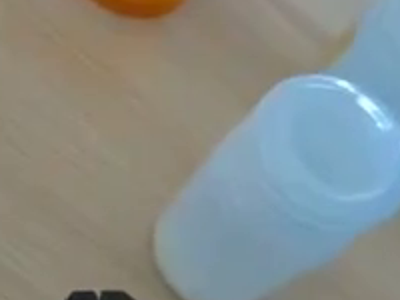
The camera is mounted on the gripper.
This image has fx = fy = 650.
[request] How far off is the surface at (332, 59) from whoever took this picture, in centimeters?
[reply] approximately 21.5 cm
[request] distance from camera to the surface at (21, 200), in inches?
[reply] approximately 6.5 in
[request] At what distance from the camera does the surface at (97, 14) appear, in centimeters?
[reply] approximately 20.6 cm
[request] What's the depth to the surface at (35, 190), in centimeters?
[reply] approximately 16.9 cm
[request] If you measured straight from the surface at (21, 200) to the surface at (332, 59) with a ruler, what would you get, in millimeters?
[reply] approximately 106 mm
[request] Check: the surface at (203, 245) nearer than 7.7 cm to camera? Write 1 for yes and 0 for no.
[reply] 0
